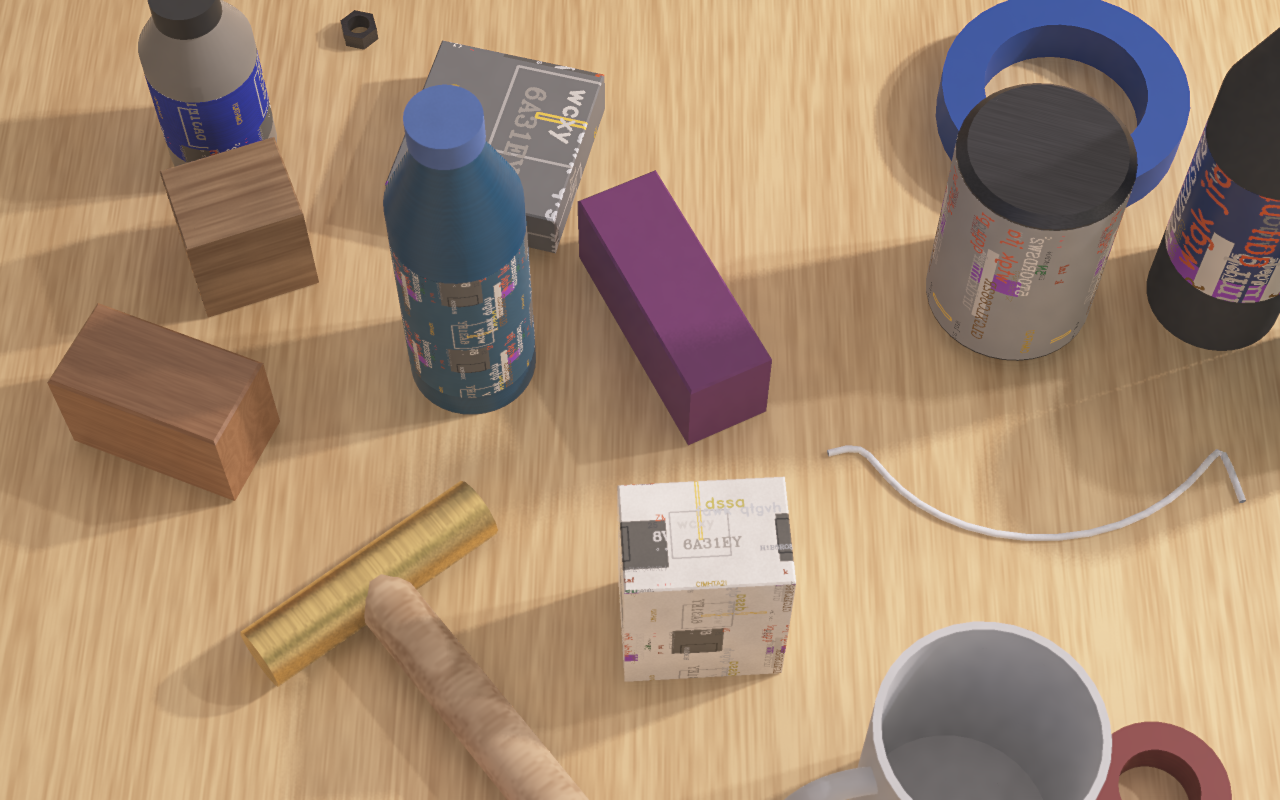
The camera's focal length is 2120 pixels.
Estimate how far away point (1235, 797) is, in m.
0.841
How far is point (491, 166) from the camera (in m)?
0.810
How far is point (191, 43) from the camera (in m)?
0.912
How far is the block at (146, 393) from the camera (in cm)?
88.3
